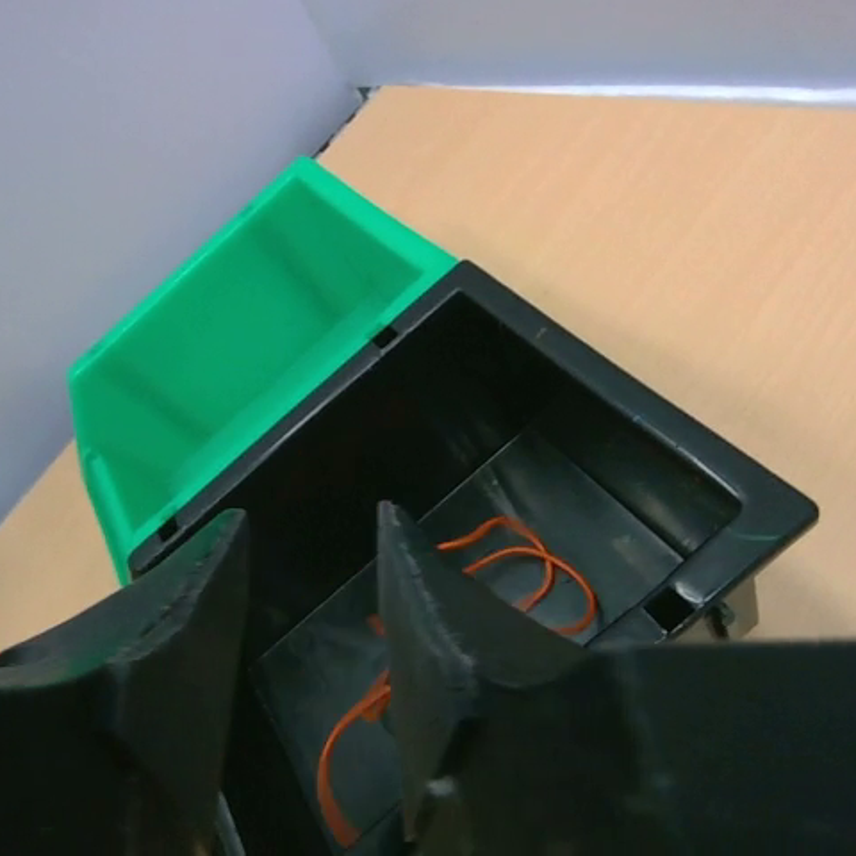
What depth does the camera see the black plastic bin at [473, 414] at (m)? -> 0.241
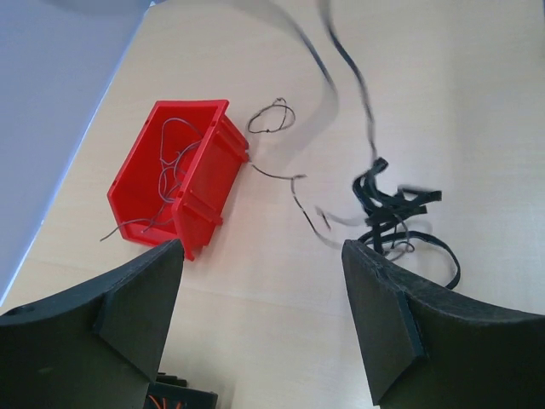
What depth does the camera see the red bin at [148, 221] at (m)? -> 0.421
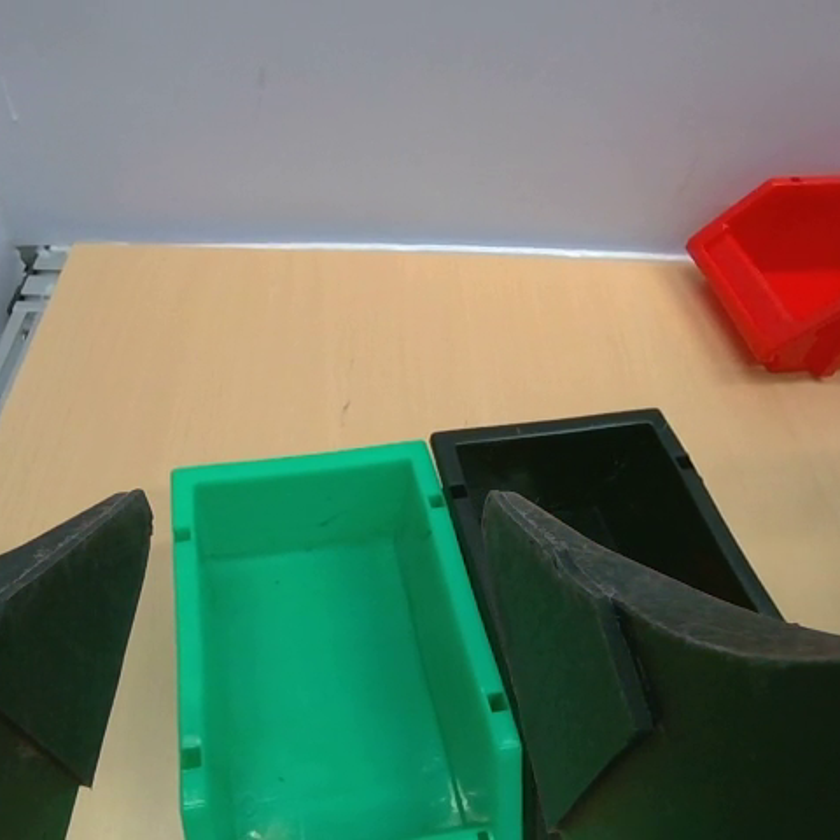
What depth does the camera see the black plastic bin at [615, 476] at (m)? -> 0.356
